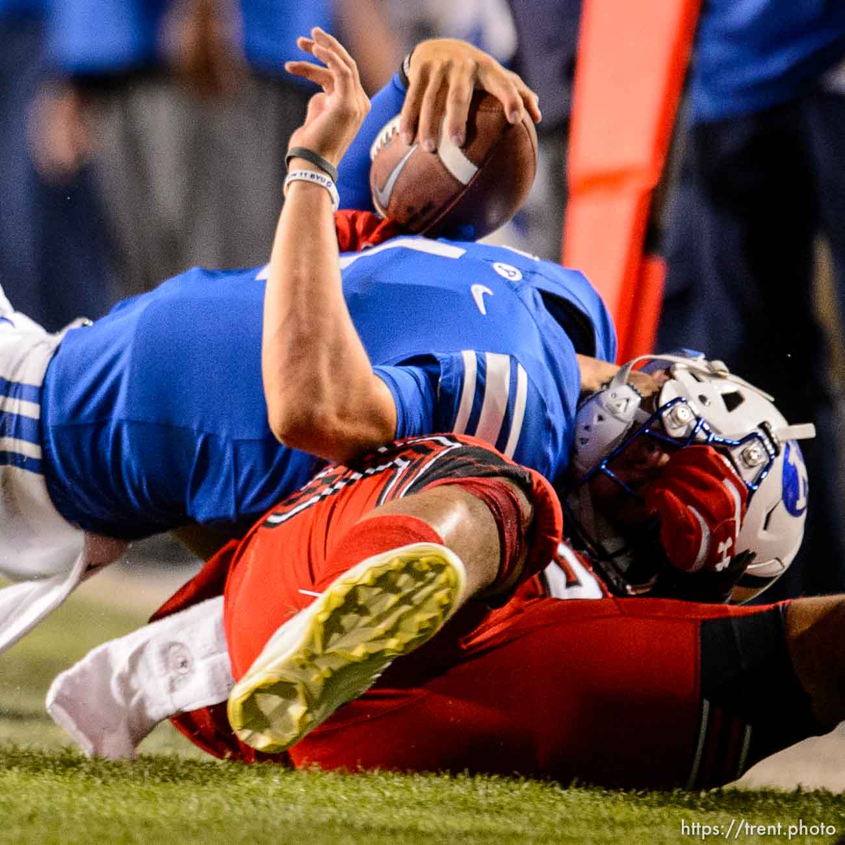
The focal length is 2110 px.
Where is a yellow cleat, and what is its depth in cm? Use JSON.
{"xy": [345, 642], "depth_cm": 200.4}
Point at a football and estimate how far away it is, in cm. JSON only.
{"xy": [456, 175], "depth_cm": 269.6}
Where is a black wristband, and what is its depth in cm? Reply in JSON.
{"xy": [312, 160], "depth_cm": 240.2}
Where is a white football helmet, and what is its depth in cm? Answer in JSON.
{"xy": [714, 426], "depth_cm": 273.5}
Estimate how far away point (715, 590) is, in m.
2.835
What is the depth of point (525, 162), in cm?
273.7
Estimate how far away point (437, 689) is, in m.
2.374
